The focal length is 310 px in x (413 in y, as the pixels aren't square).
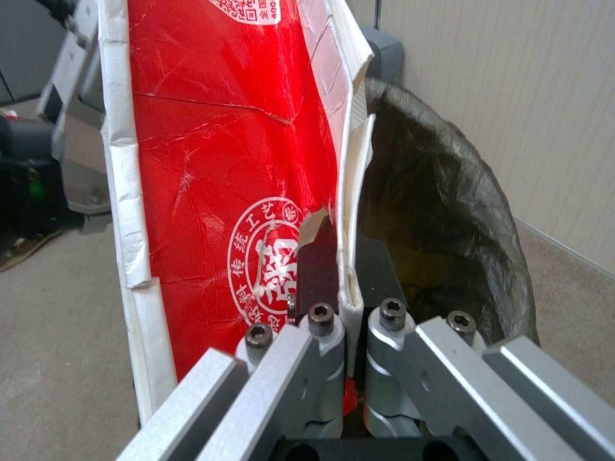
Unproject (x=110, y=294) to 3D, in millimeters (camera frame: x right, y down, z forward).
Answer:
(-481, 114, 755)

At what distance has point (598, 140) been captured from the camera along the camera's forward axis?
2.249 ft

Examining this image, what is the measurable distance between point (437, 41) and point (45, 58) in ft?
5.599

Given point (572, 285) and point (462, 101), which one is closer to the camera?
point (572, 285)

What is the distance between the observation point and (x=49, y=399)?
1.948ft

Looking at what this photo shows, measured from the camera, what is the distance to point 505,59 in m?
0.771

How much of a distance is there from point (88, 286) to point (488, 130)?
1.101 m

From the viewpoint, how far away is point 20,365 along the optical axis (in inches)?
25.23

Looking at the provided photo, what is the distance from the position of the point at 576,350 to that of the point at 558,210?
294 mm

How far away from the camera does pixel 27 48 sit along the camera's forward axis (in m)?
1.401

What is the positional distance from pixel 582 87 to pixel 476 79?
233 millimetres

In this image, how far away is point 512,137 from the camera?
82.4cm

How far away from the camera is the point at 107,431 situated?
0.554 m

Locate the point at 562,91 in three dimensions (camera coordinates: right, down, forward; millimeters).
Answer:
(580, -240, 708)

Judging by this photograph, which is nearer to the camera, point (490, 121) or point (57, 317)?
point (57, 317)

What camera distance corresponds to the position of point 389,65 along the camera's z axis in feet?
3.214

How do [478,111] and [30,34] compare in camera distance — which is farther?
[30,34]

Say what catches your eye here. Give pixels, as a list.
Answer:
- packet (211, 161)
- liner (435, 210)
